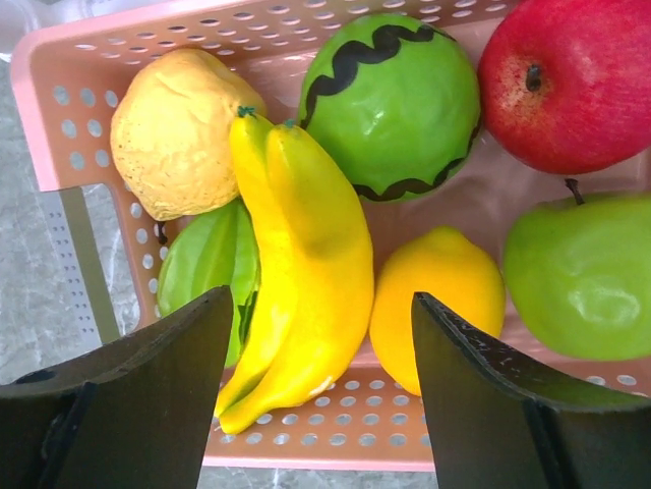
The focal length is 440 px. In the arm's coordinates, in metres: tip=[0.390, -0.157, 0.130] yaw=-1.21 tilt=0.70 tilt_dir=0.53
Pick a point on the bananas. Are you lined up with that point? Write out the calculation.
Bananas: at (311, 255)
Going straight down, the gripper lands at: (341, 266)
Error right in the picture ≈ -0.012 m
Error up in the picture ≈ 0.006 m
Picture right, in the arm's axes = (cos(yaw), sin(yaw)) = (cos(-1.21), sin(-1.21)) = (0.353, -0.936)
Picture up, in the arm's axes = (-sin(yaw), cos(yaw)) = (0.936, 0.353)
Move = error right * picture right + error up * picture up = -0.012 * (0.353, -0.936) + 0.006 * (0.936, 0.353) = (0.001, 0.013) m
Target = tip + move = (0.390, -0.157) + (0.001, 0.013) = (0.391, -0.144) m
Distance to move = sqrt(0.001^2 + 0.013^2) = 0.013 m
Lined up (within 0.02 m)? 0.013 < 0.02, so yes
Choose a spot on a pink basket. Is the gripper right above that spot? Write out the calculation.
Pink basket: at (42, 92)
Going straight down, the gripper lands at: (341, 266)
Error right in the picture ≈ -0.131 m
Error up in the picture ≈ 0.074 m
Picture right, in the arm's axes = (cos(yaw), sin(yaw)) = (cos(-1.21), sin(-1.21)) = (0.353, -0.936)
Picture up, in the arm's axes = (-sin(yaw), cos(yaw)) = (0.936, 0.353)
Move = error right * picture right + error up * picture up = -0.131 * (0.353, -0.936) + 0.074 * (0.936, 0.353) = (0.023, 0.149) m
Target = tip + move = (0.390, -0.157) + (0.023, 0.149) = (0.413, -0.008) m
Distance to move = sqrt(0.023^2 + 0.149^2) = 0.151 m
Lined up (within 0.02 m)? 0.151 >= 0.02, so no
